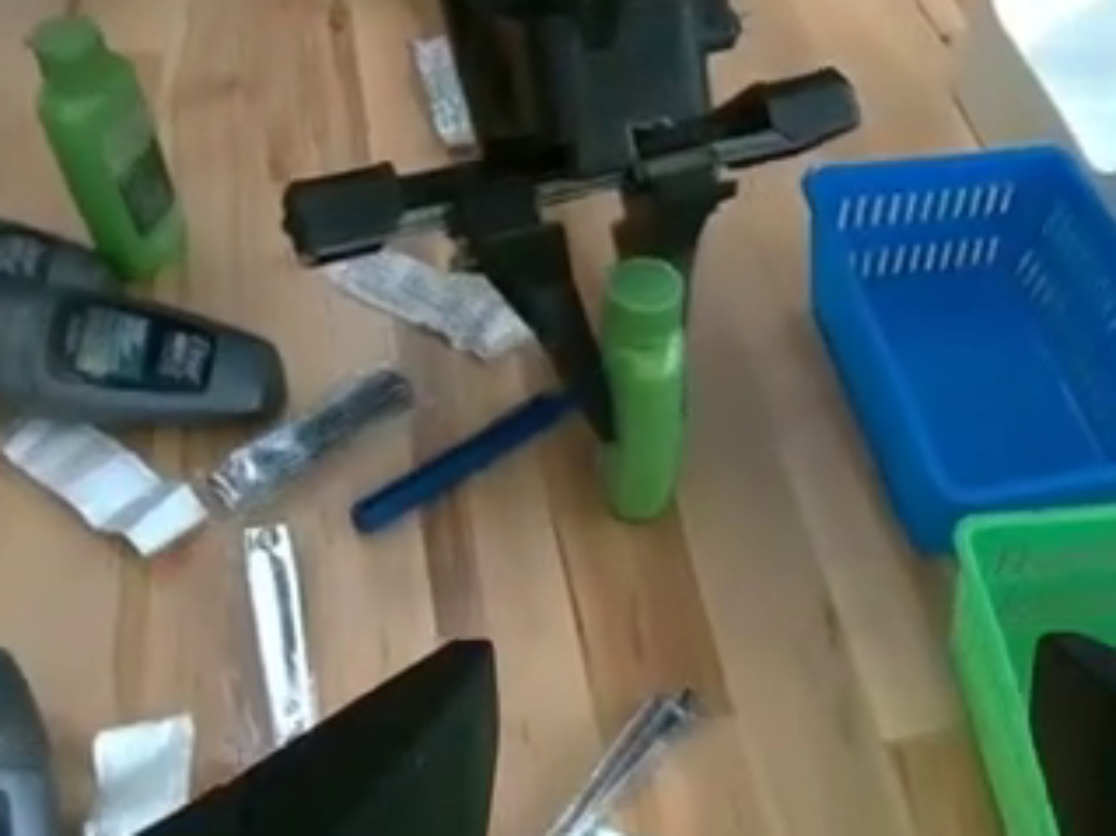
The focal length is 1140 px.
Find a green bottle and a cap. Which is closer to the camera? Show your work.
Green bottle: pixel (99, 120), depth ≈ 38.1 cm
Cap: pixel (641, 320), depth ≈ 32.5 cm
Depths: 32.5 < 38.1
Answer: cap
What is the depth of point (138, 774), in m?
0.325
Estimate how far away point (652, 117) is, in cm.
31.6
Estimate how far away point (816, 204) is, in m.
0.418
